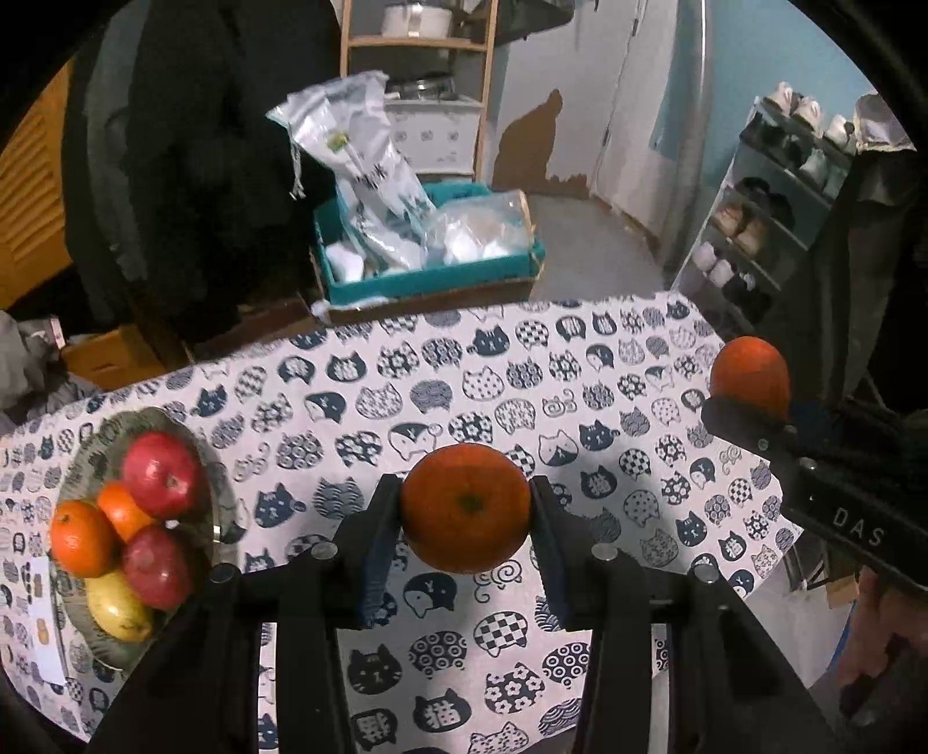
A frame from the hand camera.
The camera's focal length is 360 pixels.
Operator: Estimate the orange at <465, 496>'s real width, not how big it looks in the image. Report lengths in m.
Robot: Just about 0.038 metres.
Operator: What's farther from the viewpoint: the teal box or the orange at <465, 496>?
Robot: The more distant is the teal box.
